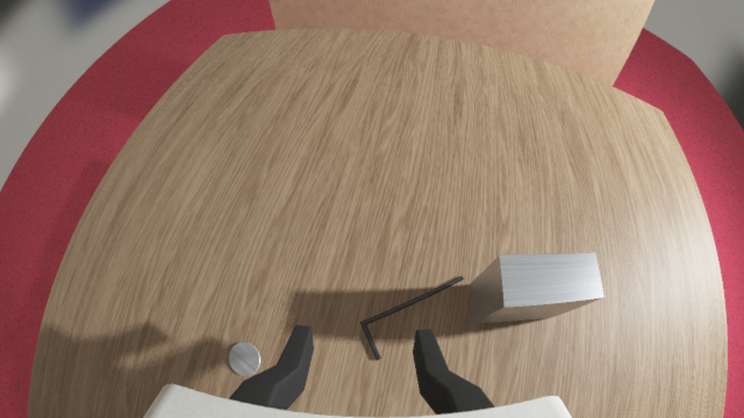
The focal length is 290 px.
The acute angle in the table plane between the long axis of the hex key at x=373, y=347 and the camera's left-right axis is 23 deg.
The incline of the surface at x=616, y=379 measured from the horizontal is 0 deg.
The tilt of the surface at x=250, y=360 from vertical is 90 deg.
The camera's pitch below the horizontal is 60 deg.
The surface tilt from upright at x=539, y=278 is 90 deg.
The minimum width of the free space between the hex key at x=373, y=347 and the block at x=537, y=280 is 5 mm.
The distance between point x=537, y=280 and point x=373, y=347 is 98 mm.
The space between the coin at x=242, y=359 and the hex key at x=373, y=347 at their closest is 68 mm.
